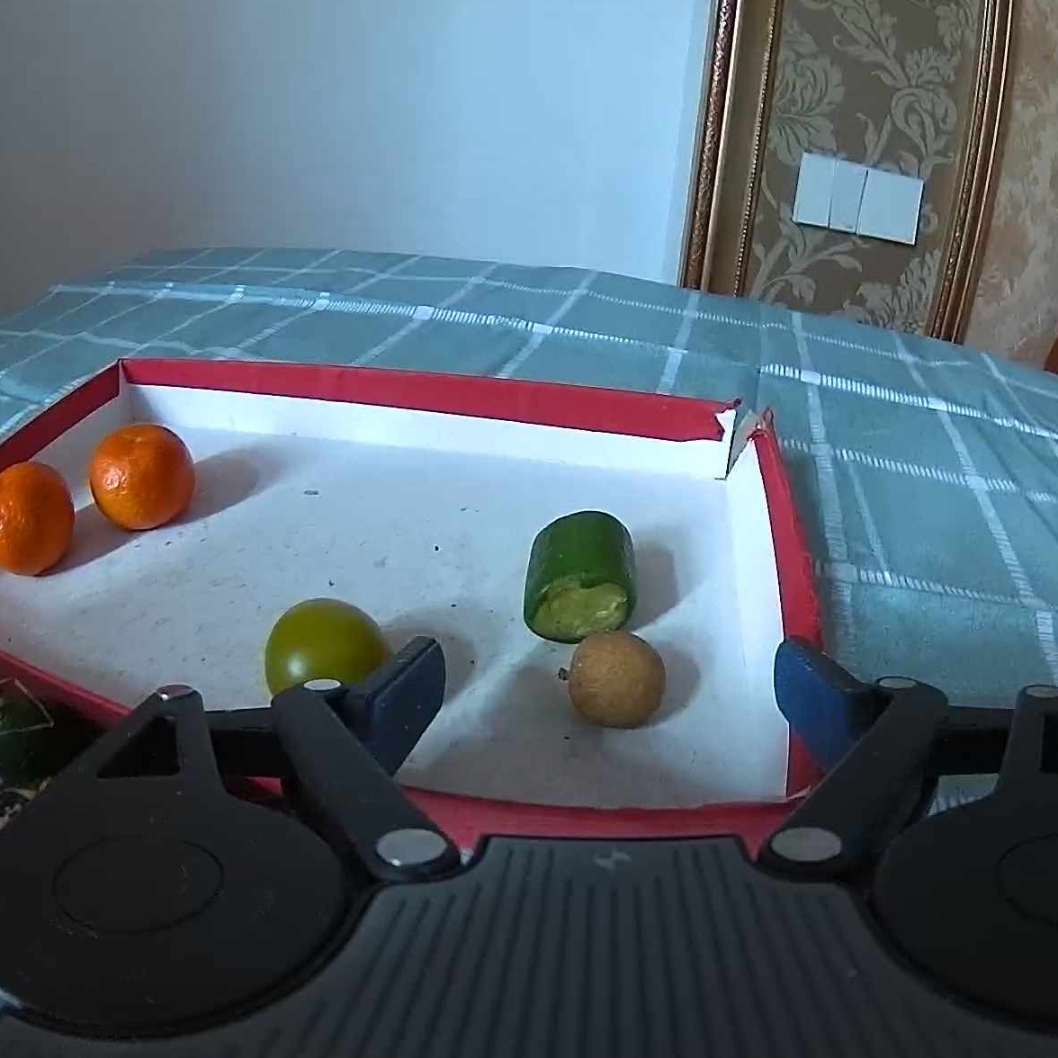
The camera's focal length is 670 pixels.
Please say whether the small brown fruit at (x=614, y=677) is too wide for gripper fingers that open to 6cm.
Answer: No
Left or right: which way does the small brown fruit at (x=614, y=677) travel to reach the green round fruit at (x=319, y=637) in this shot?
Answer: left
